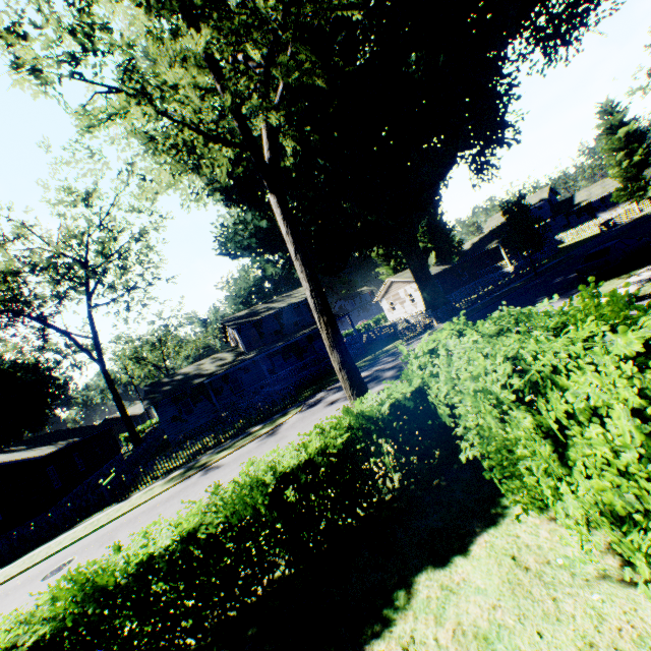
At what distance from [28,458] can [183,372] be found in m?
15.4

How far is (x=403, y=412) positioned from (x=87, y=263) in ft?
126

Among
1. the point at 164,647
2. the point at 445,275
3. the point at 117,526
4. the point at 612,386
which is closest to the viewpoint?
the point at 612,386

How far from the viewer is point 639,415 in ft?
13.9

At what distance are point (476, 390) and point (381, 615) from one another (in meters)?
3.54

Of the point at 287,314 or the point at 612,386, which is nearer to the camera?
the point at 612,386

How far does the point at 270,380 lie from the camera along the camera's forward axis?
2981 centimetres

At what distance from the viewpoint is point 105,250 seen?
35969mm

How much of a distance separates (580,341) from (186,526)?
6238mm

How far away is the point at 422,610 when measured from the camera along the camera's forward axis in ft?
14.8

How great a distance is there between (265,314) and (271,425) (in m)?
16.5

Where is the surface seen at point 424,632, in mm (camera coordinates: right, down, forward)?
(1287, 3979, 4223)

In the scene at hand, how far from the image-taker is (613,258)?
16.9 m

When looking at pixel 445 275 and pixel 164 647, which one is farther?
pixel 445 275

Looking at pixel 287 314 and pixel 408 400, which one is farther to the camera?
pixel 287 314

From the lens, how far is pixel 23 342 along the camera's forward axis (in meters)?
33.1

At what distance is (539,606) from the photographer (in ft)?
12.8

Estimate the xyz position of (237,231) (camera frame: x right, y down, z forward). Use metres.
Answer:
(-7.46, -7.98, 27.61)

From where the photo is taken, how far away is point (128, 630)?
4863 mm

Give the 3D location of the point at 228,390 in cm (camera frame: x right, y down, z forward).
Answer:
(-990, 659, 3319)

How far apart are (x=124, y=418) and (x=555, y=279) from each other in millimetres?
43918

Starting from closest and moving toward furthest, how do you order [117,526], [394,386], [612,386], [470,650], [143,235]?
[612,386]
[470,650]
[394,386]
[117,526]
[143,235]

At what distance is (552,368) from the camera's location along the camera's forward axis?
12.6 ft
